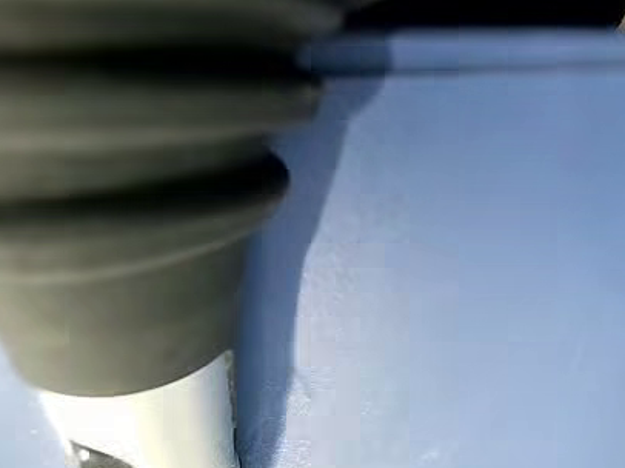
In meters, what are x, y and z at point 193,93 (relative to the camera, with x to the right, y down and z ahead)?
(-0.015, -0.018, 0.066)

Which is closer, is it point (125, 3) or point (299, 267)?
point (125, 3)

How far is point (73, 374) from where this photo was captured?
82 mm

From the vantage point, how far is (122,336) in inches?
3.11

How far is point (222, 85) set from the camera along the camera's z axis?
0.07m

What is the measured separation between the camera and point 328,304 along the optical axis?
0.10 meters

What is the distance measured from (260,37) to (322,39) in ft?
0.05

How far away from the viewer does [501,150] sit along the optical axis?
3.79 inches

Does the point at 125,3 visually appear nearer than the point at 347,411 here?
Yes

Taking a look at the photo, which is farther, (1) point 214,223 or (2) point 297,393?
(2) point 297,393

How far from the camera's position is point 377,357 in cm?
10.0

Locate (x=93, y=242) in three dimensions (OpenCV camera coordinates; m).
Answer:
(-0.029, 0.001, 0.067)

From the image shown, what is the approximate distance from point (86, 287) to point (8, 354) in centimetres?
2.5

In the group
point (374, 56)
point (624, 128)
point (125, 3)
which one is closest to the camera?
point (125, 3)

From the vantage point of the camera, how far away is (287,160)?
0.296 feet

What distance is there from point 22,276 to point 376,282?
6.0 cm

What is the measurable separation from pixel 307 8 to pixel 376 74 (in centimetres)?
1.8

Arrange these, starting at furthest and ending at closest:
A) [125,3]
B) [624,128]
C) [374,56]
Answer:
[624,128] > [374,56] > [125,3]

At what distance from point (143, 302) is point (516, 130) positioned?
0.08m

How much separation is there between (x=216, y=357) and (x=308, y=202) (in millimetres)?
35

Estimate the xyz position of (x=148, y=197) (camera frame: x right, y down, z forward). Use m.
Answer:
(-0.023, -0.005, 0.070)

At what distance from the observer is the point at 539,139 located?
0.336 feet

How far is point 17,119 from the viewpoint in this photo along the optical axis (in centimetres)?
5.9
